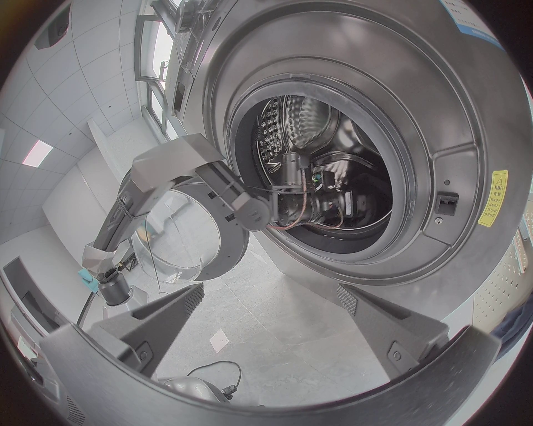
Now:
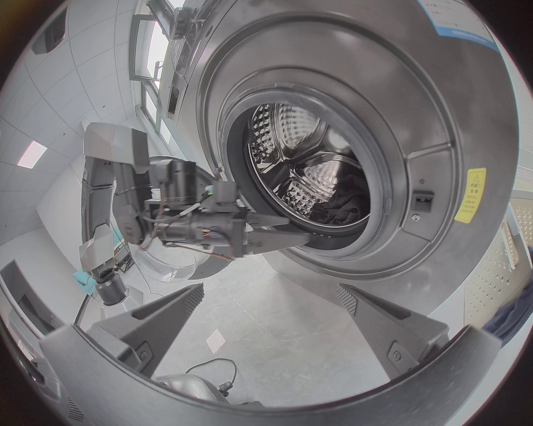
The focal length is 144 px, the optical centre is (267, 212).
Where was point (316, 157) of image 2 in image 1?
[326, 156]
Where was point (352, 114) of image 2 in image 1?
[376, 107]
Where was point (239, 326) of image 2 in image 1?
[245, 329]
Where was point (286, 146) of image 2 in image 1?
[294, 146]
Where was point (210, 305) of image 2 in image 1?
[215, 306]
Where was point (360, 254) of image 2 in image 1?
[376, 258]
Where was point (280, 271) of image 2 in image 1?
[287, 273]
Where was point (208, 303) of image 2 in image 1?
[213, 304]
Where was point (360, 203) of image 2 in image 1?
[376, 204]
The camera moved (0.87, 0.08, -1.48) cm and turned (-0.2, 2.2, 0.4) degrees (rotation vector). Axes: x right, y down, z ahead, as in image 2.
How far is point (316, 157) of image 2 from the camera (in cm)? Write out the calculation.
In image 1: (326, 156)
Lens distortion: too large to triangulate
Depth by eye ≈ 46.5 cm
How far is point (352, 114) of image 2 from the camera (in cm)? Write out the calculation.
In image 1: (376, 107)
Lens distortion: too large to triangulate
Depth by eye ≈ 9.7 cm
